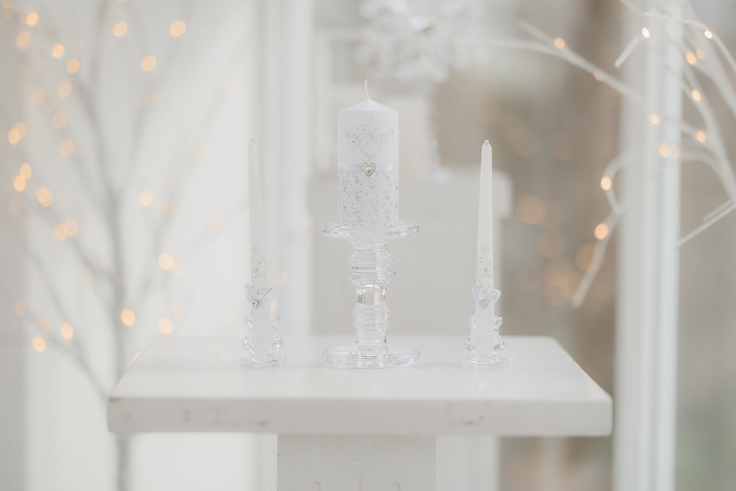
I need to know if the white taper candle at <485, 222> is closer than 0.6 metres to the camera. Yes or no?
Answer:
No
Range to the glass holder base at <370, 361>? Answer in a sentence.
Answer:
The glass holder base at <370, 361> has a depth from the camera of 1.25 metres.
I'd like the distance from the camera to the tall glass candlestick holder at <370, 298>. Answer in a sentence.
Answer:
The scene depth at the tall glass candlestick holder at <370, 298> is 1.25 metres.
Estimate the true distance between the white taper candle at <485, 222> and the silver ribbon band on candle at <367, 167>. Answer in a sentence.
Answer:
In the real scene, the white taper candle at <485, 222> and the silver ribbon band on candle at <367, 167> are separated by 0.16 metres, point to point.
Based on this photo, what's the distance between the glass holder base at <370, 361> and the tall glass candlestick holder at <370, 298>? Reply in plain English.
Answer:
Straight-line distance, the glass holder base at <370, 361> to the tall glass candlestick holder at <370, 298>: 0.08 metres.
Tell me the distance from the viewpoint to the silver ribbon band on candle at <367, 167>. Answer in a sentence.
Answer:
The silver ribbon band on candle at <367, 167> appears at a camera distance of 1.23 metres.
